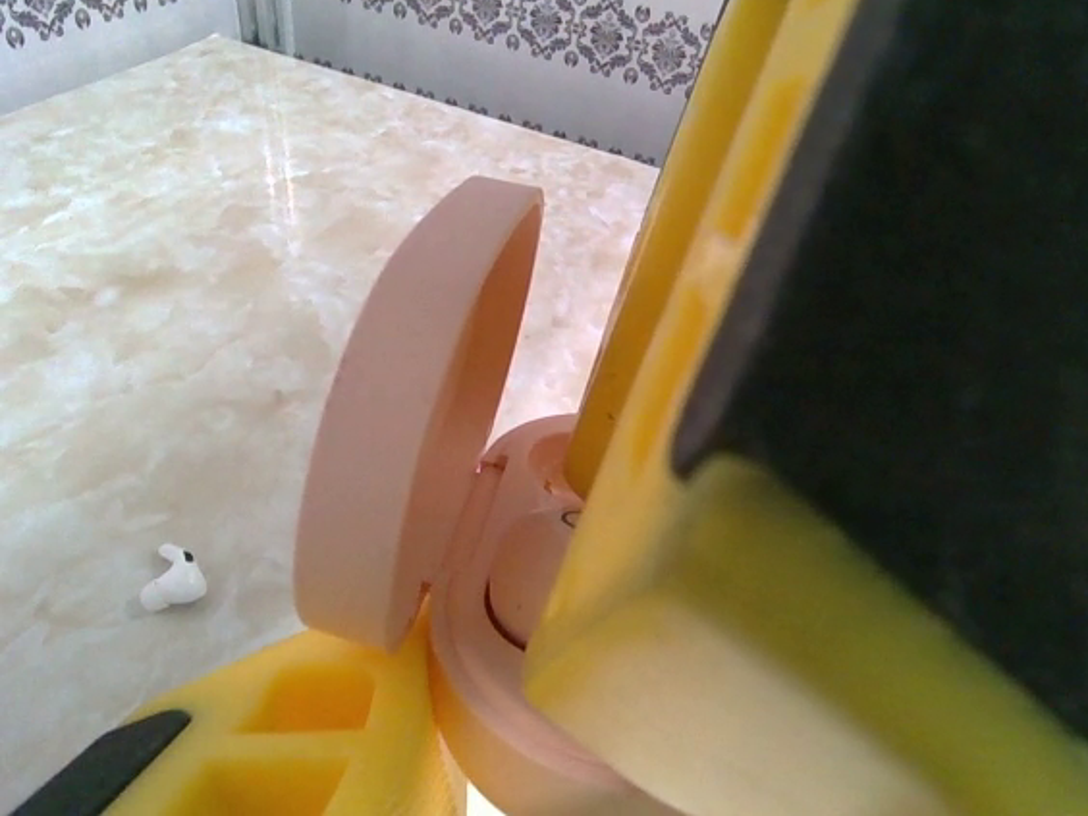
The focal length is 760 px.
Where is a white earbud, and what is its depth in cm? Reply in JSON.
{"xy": [182, 585], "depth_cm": 29.2}
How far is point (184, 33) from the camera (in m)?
0.70
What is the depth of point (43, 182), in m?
0.49
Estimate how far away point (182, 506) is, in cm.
33.1
